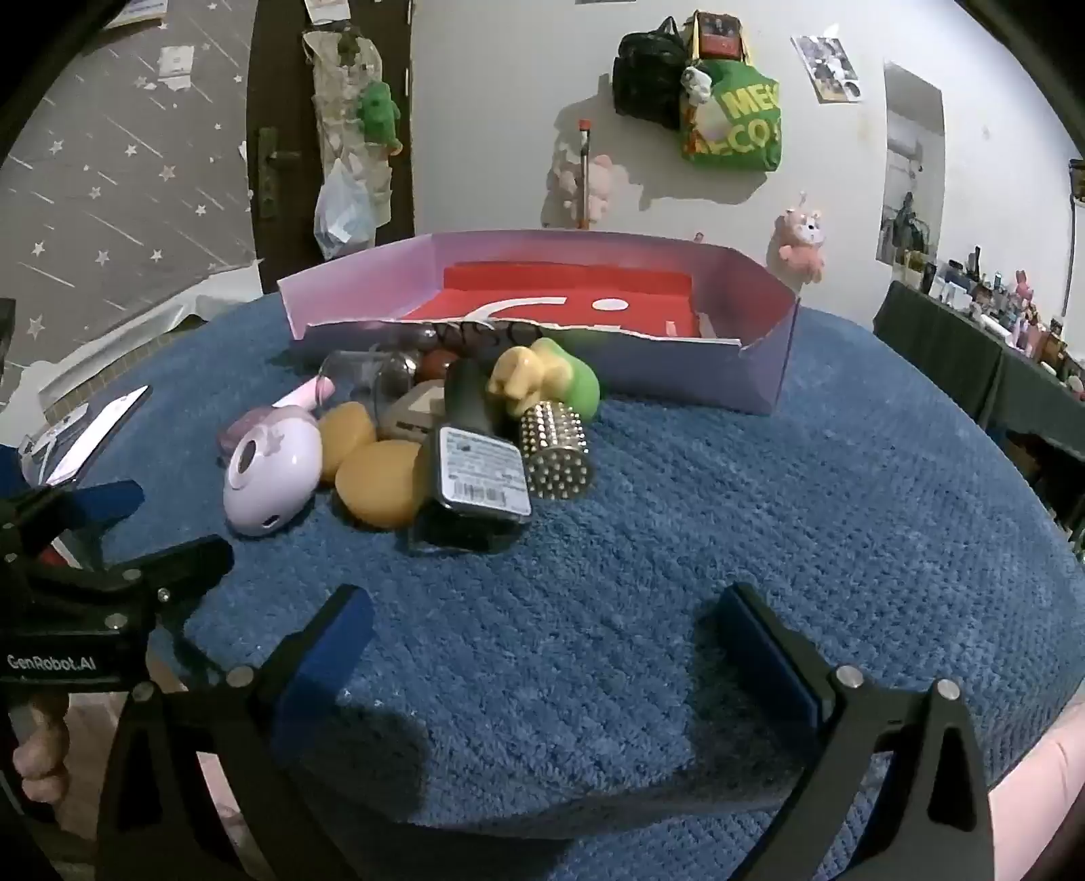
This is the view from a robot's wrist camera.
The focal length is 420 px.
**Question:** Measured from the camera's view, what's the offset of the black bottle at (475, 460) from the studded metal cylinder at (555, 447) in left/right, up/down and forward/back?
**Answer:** 25 mm left, 5 mm down, 15 mm back.

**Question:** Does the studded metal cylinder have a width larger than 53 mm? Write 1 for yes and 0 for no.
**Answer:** 0

